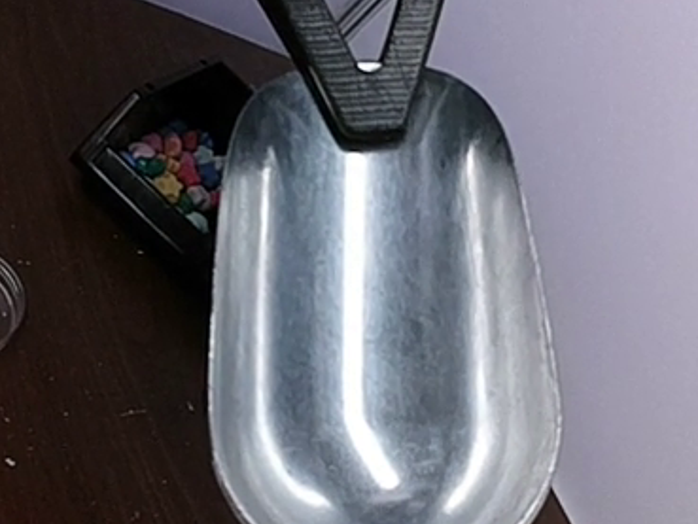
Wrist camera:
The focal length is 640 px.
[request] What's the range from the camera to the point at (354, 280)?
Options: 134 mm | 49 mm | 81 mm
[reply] 134 mm
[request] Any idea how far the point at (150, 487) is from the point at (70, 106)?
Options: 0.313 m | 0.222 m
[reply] 0.313 m
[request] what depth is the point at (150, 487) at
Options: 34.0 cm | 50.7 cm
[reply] 34.0 cm
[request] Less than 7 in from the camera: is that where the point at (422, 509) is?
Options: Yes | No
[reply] Yes
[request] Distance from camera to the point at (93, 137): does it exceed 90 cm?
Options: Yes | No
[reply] No
